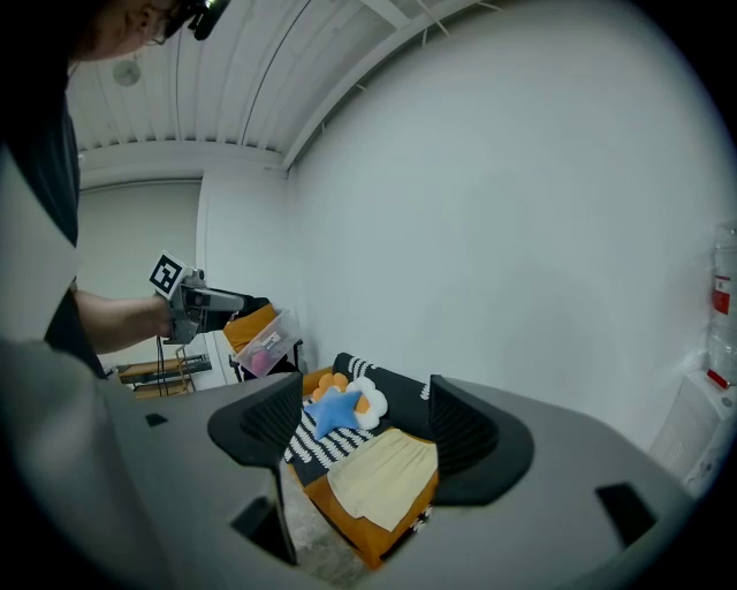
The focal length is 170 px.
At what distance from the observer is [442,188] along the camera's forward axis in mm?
679

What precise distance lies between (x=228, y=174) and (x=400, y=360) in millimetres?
2570

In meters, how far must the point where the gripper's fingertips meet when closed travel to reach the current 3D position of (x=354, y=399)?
1.03

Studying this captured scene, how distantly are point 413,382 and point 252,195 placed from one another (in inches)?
95.04

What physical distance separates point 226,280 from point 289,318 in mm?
835

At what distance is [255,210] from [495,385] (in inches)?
99.26

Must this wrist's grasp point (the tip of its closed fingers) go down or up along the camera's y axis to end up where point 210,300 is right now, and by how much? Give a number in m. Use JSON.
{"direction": "up", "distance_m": 0.043}

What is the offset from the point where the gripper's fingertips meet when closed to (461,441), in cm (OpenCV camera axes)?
(4.6, 1.0, -5.1)

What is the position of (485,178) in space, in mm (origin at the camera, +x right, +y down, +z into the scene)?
(463, -460, 538)

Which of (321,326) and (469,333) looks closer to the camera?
(469,333)

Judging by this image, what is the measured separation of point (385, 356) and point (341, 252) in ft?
2.62

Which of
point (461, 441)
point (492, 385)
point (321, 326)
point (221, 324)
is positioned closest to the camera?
point (461, 441)

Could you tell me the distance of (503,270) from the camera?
0.55m

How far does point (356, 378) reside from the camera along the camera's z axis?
1120mm

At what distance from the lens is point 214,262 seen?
1416 mm

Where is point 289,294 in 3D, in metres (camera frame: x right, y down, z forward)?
(-0.912, 0.003, 1.915)

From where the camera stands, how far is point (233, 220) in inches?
60.24

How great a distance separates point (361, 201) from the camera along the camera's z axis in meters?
1.08

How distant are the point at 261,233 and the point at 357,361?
1.71 metres

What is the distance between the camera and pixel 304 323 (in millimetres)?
1921

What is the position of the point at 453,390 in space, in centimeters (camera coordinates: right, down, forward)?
(3.9, 4.4, 7.0)

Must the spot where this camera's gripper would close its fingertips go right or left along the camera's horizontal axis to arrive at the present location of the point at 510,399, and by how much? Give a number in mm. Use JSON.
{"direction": "right", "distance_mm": 64}

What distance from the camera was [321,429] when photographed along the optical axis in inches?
31.45

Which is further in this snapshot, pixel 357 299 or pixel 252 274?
pixel 252 274

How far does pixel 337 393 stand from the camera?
1.01 meters

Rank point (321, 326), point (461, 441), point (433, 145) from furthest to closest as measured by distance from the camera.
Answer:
point (321, 326)
point (433, 145)
point (461, 441)

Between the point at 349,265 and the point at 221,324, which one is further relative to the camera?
the point at 349,265
